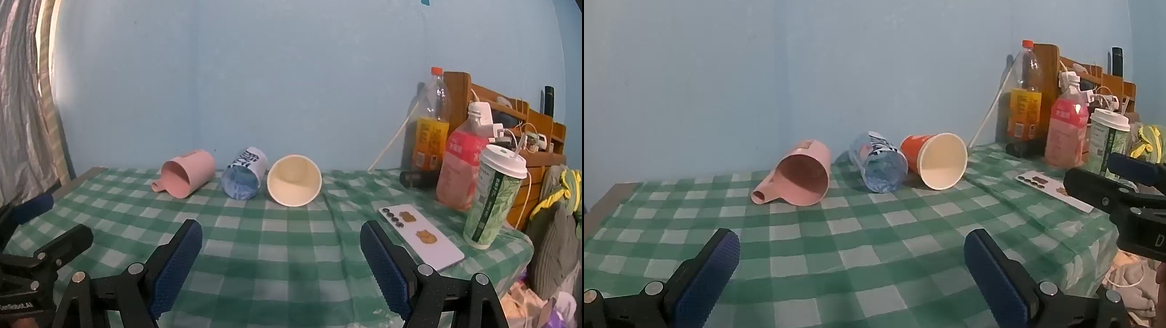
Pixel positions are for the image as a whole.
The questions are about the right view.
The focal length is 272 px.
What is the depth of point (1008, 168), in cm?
46.0
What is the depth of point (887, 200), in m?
0.375
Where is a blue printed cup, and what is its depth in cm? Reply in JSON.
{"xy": [879, 161], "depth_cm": 38.7}
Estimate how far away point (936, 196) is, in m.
0.380
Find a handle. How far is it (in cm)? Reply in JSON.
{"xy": [771, 189], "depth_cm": 35.4}
